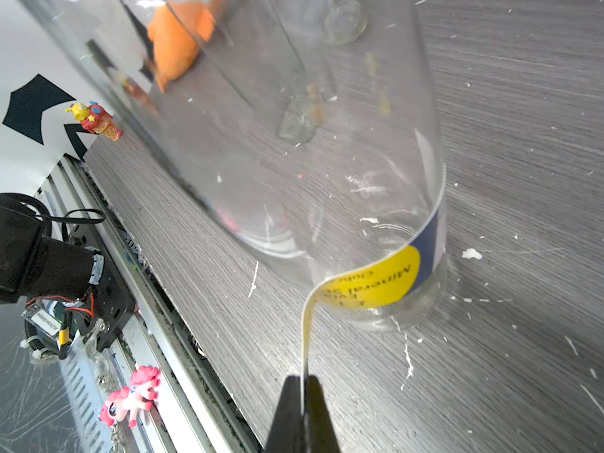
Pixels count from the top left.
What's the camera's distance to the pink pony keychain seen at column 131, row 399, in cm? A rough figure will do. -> It's roughly 27 cm from the lens.
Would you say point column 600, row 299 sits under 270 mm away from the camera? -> Yep.
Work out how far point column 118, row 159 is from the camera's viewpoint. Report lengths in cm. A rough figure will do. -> I'd estimate 46 cm.
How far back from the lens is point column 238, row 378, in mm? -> Looks like 241 mm.
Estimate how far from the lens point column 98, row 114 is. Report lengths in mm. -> That's 440 mm.
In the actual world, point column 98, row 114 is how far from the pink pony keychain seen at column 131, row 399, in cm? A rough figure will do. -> The distance is about 38 cm.
